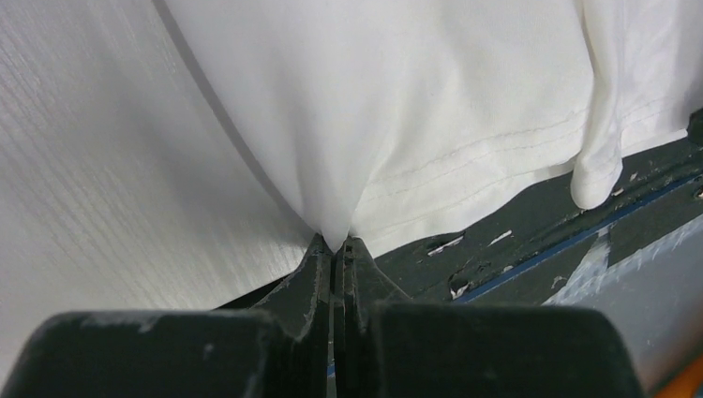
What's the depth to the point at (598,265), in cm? 25.2cm
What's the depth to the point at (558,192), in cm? 19.9cm
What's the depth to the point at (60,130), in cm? 9.7cm
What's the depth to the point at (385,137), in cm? 13.1cm
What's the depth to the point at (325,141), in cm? 12.2cm
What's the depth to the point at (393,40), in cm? 11.7cm
